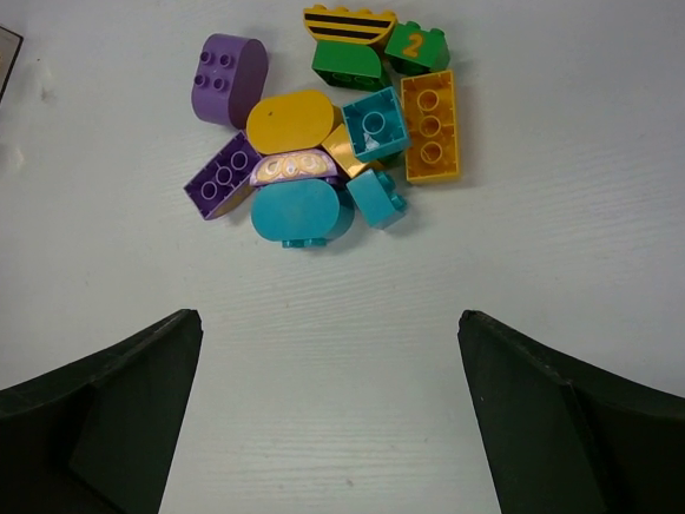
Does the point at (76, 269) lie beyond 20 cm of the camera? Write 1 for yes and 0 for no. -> 1
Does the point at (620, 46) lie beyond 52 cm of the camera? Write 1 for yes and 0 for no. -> 0
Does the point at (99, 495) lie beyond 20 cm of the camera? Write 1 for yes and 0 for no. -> 0
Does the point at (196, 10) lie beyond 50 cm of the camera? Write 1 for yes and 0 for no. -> 0
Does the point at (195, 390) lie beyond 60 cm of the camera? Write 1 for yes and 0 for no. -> 0
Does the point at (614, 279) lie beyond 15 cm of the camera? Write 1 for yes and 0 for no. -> 1
